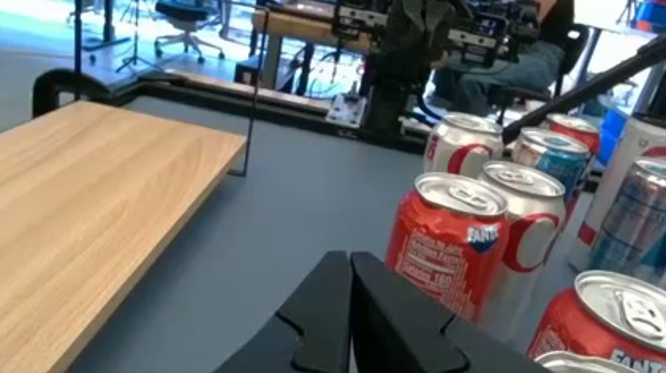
Which object has less sideways clearance from the picture's left border, the blue-tabbed can at (663,188) or the silver can at (465,143)?
(A) the silver can
(B) the blue-tabbed can
-> (A) the silver can
If this photo were printed on thin paper and held up to a light, would the blue-tabbed can at (663,188) look to the right or left of the silver can at (465,143) when seen from the front?
(A) right
(B) left
-> (A) right
